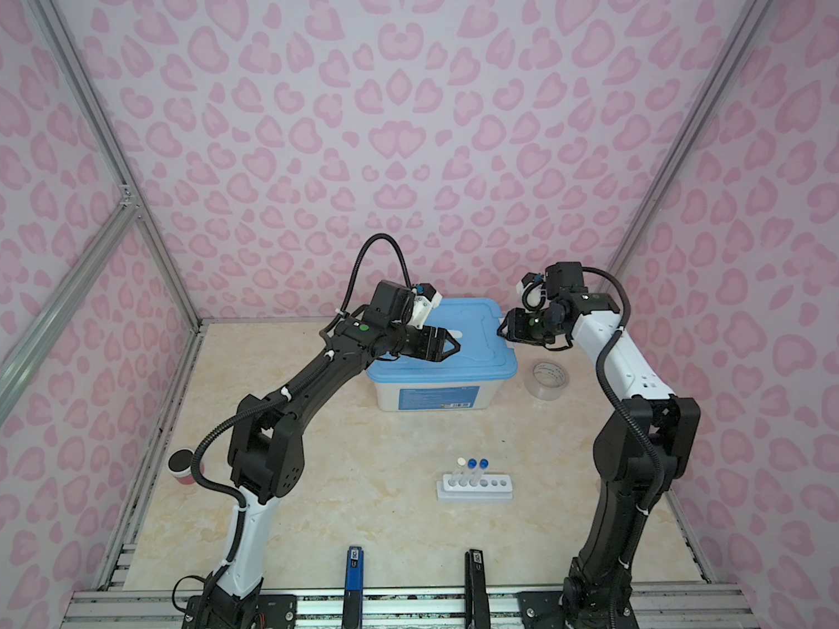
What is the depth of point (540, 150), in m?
0.903
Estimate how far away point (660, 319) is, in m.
0.994
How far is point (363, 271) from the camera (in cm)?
113.7
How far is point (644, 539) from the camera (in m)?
0.834
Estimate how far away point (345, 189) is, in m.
0.974
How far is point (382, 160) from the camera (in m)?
0.921
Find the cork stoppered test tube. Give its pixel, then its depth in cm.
(461, 462), 76.9 cm
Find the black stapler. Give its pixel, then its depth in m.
(477, 614), 0.698 m
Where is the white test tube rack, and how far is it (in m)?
(491, 487), 0.858 m
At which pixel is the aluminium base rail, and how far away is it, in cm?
(675, 623), 74.2 cm
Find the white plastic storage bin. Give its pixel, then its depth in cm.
(465, 395), 95.6 cm
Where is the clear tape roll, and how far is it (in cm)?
(547, 381), 108.1 cm
